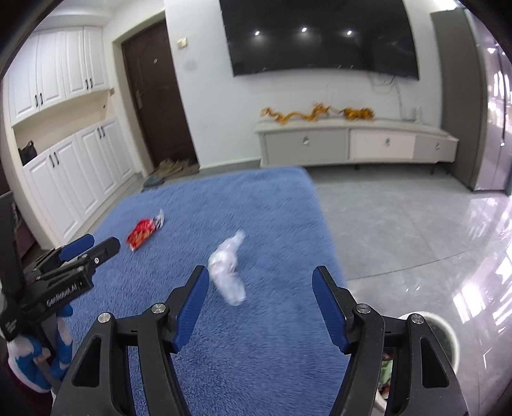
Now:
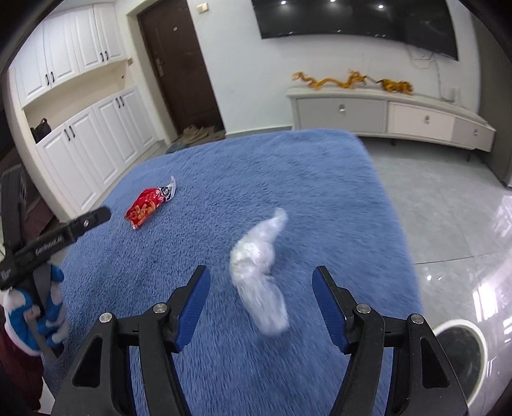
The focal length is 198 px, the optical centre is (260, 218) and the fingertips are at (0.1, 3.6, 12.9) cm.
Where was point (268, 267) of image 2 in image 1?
[233, 268]
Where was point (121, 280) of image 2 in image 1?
[125, 287]
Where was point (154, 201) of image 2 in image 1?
[148, 229]
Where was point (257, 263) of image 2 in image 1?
[225, 265]
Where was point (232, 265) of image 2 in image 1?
[209, 266]
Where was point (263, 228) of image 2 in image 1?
[228, 243]
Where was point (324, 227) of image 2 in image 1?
[272, 241]
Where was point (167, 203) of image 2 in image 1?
[158, 230]
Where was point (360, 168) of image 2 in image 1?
[302, 198]
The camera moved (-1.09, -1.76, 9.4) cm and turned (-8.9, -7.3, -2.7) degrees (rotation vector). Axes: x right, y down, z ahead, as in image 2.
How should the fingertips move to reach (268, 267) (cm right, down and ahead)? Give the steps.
In image 1: (233, 268)
Lens distortion: small
With the camera's turn undone = (233, 268) rotated by (8.9, 7.3, 2.7) degrees = (257, 235)
Disparity in y = 235 - 267 = -32 px
Pixels from centre = 235 - 218 = 17 px
Depth = (focal length * move down - pixels from centre * move ahead) / disparity = (198 * (-1.76) - 17 * 9.4) / (-32) = (-348.48 - 159.8) / (-32) = -508.28 / (-32) = 15.9 cm
Right of the camera = (x - centre x) * depth / focal length = (268 - 260) * 15.9 / 198 = 0.6 cm
Down from the camera = (y - centre y) * depth / focal length = (267 - 218) * 15.9 / 198 = 3.9 cm
From the fingertips = (right, down, depth) - fingertips = (0.6, 3.9, 15.9) - (0.1, 3.6, 12.9) = (0.5, 0.3, 3.0) cm
Between the fingers? no
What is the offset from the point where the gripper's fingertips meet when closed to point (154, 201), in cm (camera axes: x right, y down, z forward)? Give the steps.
In image 1: (148, 229)
Lens distortion: too large to triangulate
Depth by eye: about 26.7 cm
Right of the camera: about -15.9 cm
Down from the camera: about -2.5 cm
From the fingertips = (right, down, depth) - fingertips = (-15.9, -2.5, 26.7) - (0.1, 3.6, 12.9) = (-16.0, -6.1, 13.8) cm
Between the fingers? no
